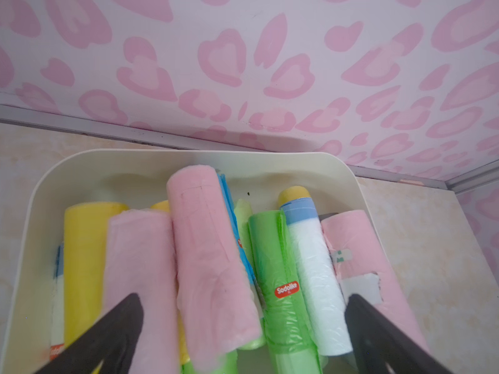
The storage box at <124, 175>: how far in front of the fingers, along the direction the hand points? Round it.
15 centimetres
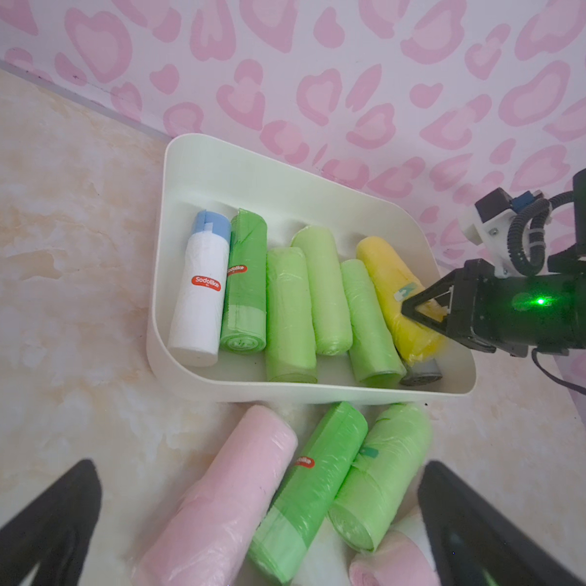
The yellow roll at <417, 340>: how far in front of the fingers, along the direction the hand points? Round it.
23 centimetres
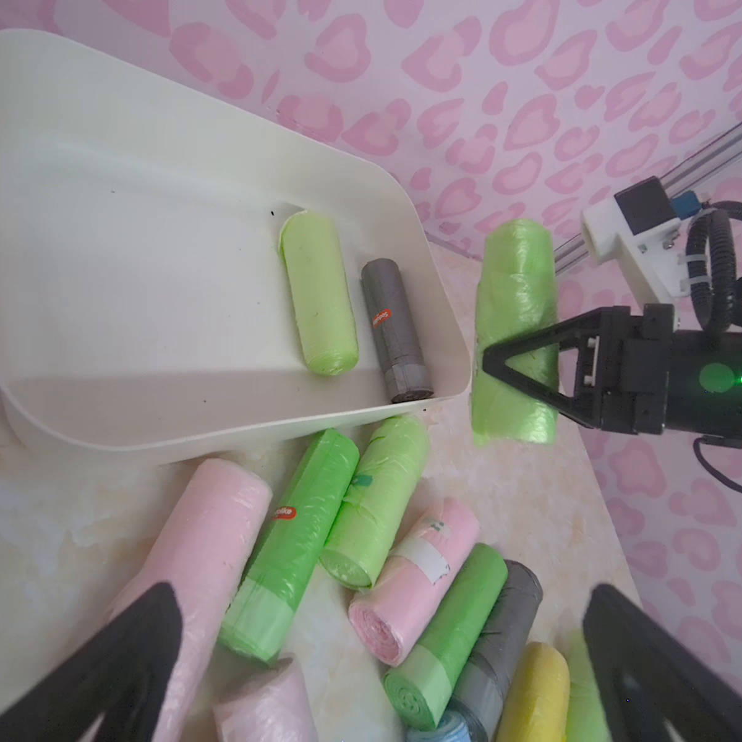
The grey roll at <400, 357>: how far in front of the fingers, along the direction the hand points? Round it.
31 centimetres
